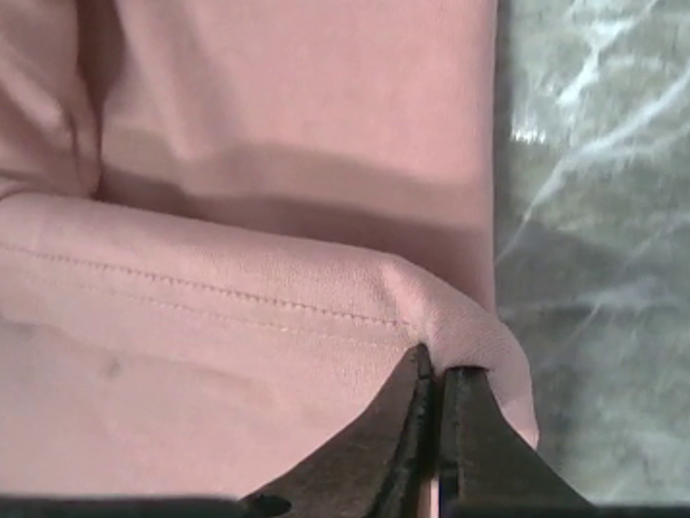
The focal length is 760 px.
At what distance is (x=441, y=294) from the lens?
14.4 cm

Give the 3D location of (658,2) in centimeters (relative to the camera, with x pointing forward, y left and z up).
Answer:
(13.8, -5.9, 4.9)

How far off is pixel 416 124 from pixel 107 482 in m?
0.171

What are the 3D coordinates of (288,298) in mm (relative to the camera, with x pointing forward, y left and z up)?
(162, 11, -8)

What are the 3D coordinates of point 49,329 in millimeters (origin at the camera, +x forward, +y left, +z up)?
(232, 83, -20)

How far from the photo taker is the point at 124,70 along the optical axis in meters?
0.191

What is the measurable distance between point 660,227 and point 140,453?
172mm

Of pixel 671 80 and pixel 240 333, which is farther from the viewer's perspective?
pixel 240 333

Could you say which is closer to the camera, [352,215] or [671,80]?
[671,80]

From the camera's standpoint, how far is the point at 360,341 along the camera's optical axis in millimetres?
157

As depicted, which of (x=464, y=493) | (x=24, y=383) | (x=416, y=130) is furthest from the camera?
(x=24, y=383)

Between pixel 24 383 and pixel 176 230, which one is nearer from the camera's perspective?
pixel 176 230

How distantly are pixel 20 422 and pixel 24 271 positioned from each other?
3.61 inches

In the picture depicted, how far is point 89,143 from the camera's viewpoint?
0.201 meters

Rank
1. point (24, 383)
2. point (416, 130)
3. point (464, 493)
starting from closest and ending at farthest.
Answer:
point (464, 493) < point (416, 130) < point (24, 383)

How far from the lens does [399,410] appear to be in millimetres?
108

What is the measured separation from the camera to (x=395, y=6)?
155 mm

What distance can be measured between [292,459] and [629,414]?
0.091 meters

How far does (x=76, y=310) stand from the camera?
0.647ft

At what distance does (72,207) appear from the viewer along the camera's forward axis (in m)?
0.188

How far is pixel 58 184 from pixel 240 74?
0.059 meters

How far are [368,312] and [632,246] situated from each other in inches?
2.38

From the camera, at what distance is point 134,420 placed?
0.238 meters
